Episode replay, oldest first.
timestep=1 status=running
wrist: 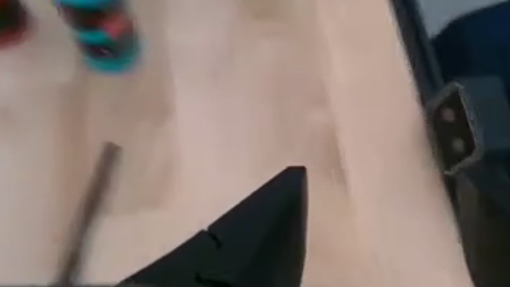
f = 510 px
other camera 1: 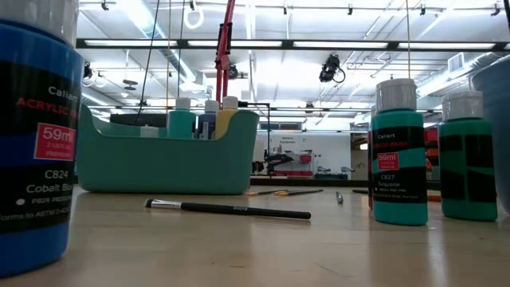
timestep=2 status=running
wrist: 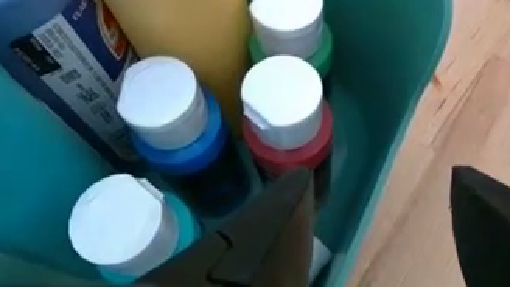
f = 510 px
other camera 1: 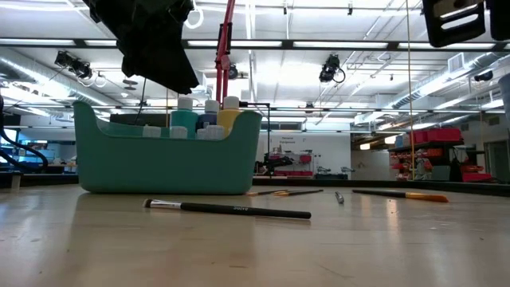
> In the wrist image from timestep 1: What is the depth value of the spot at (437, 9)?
The depth is 132.4 centimetres.
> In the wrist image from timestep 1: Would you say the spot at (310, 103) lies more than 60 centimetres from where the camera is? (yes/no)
no
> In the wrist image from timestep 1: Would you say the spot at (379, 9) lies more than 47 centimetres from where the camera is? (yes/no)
no
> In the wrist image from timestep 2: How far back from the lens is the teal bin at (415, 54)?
It's about 17.8 centimetres away.
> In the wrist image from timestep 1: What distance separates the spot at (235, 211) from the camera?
Roughly 8.6 centimetres from the viewpoint.
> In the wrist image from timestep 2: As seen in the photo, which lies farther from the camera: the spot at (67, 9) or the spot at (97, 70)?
The spot at (97, 70), by depth.
